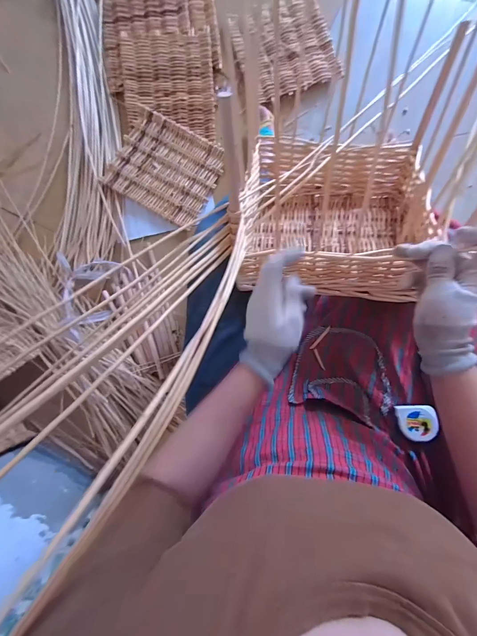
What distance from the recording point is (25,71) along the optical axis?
0.91 meters

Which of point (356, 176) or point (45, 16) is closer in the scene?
point (356, 176)

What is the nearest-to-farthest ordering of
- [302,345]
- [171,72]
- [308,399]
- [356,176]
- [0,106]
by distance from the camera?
1. [308,399]
2. [302,345]
3. [356,176]
4. [171,72]
5. [0,106]

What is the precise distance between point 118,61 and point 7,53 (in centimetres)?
38.5

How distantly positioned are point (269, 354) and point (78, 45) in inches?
44.13

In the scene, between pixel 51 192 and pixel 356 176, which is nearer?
pixel 356 176

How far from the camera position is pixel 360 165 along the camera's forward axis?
55.7 cm

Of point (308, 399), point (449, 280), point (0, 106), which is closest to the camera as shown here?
point (449, 280)

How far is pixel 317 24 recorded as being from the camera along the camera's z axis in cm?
79.7

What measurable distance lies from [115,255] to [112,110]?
1.433 ft

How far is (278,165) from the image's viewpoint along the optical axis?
1.876 feet

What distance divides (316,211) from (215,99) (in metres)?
0.54

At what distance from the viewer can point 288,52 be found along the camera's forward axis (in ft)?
2.64

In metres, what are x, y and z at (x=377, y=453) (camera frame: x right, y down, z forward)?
(0.188, 0.183, 0.389)

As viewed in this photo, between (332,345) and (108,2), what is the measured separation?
1165 millimetres

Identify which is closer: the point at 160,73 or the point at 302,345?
the point at 302,345

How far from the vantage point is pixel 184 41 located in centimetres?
80.6

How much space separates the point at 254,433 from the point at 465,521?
0.28 m

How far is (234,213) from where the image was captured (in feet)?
1.25

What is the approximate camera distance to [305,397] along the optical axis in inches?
17.79

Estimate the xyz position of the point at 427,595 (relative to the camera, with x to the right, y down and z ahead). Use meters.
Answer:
(0.114, 0.166, 0.173)

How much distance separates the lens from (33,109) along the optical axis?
0.92 metres

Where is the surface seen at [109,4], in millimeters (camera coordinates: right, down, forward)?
(-378, -918, 842)
